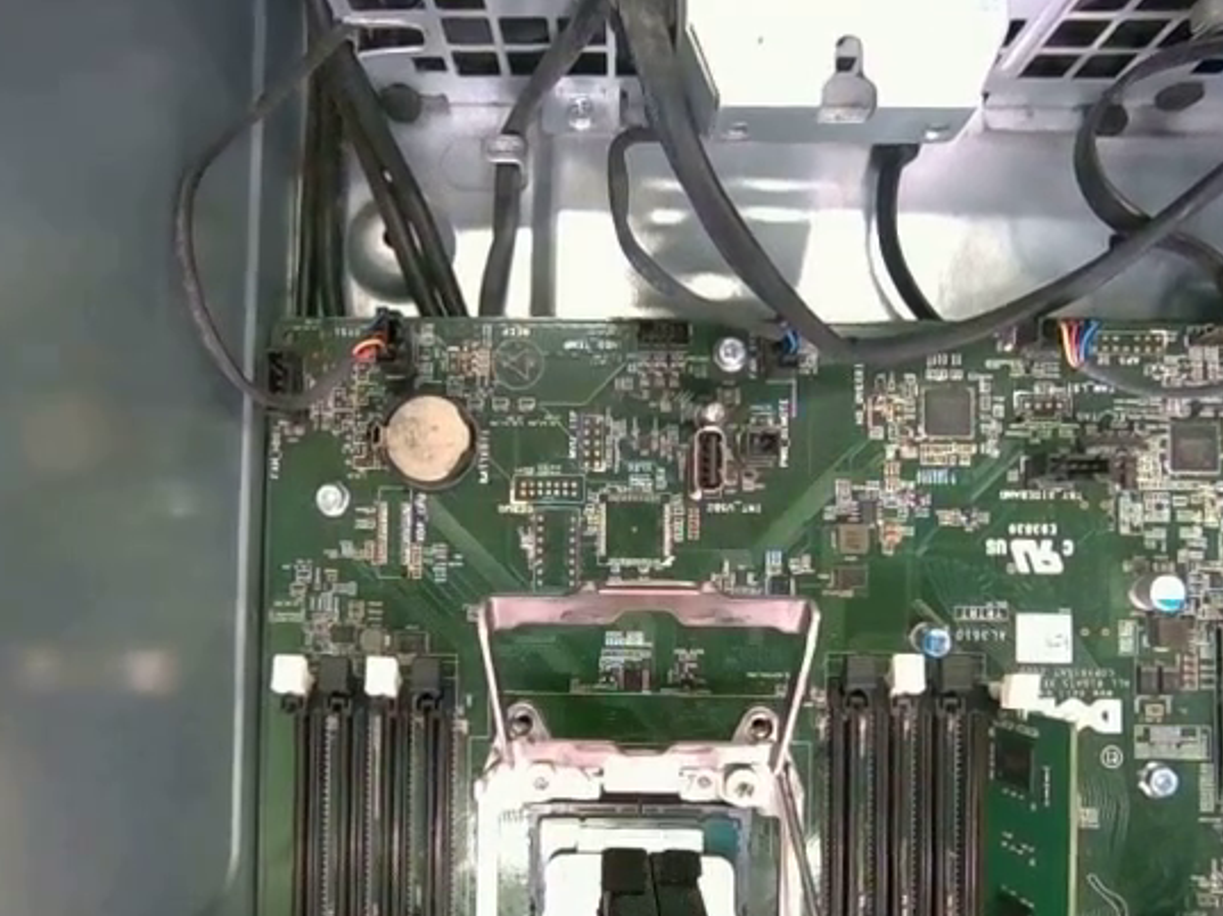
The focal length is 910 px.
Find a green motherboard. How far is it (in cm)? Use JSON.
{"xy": [1003, 554], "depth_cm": 21.2}
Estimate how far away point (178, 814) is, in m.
0.181
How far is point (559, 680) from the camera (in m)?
0.213
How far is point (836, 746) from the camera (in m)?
0.208
